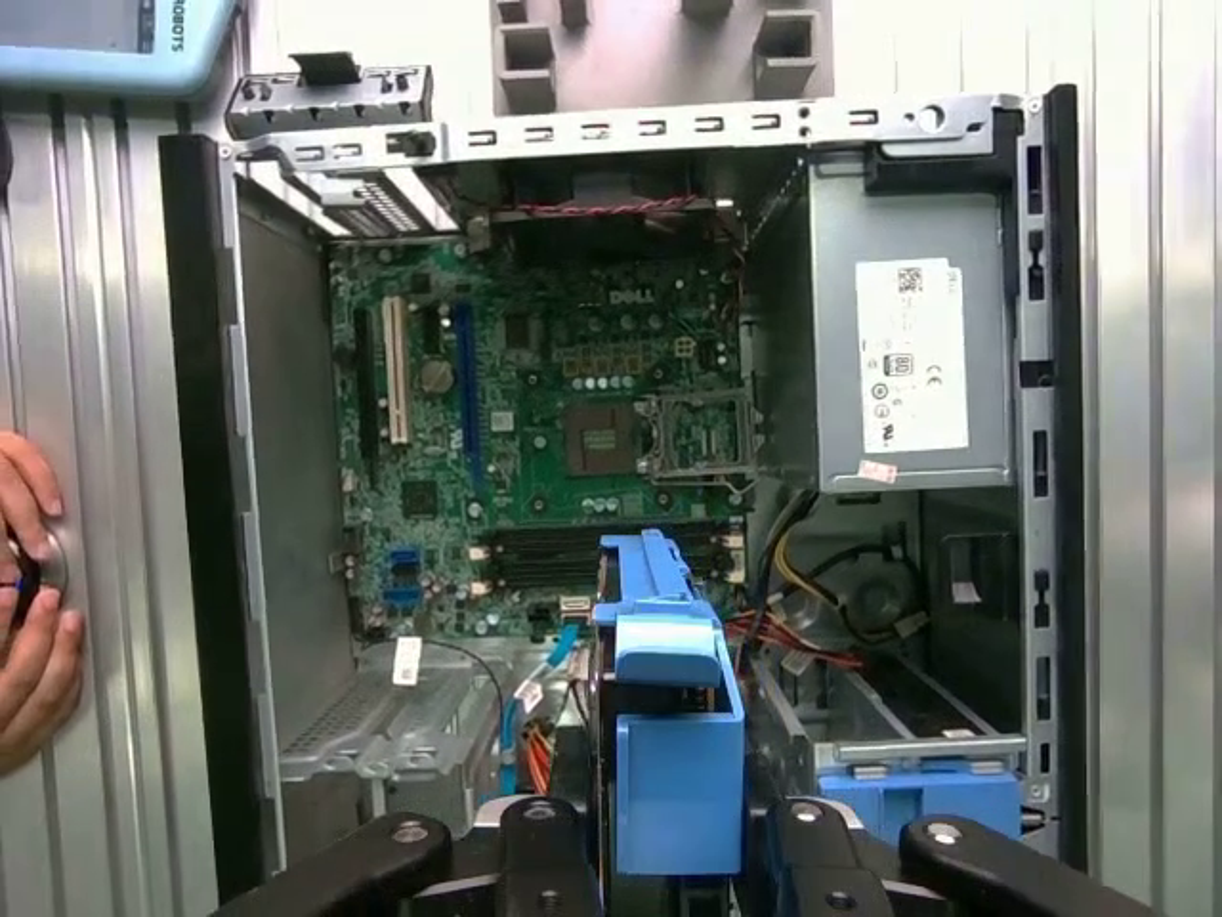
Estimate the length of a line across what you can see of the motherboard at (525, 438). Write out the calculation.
Physical size ≈ 24.7 cm
Edges: (339, 445), (754, 431)
Size in pixels = √((754 − 339)² + (445 − 431)²) = 415 px
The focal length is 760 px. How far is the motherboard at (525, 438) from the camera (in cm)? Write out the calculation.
Distance = focal length × physical size ÷ size in pixels = 760 × 24.7 ÷ 415 = 45.2 cm
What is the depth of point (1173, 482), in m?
0.467
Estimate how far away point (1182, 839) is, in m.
0.481
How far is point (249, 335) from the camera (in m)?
0.348
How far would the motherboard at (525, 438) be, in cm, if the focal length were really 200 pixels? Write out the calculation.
Distance = focal length × physical size ÷ size in pixels = 200 × 24.7 ÷ 415 = 11.9 cm
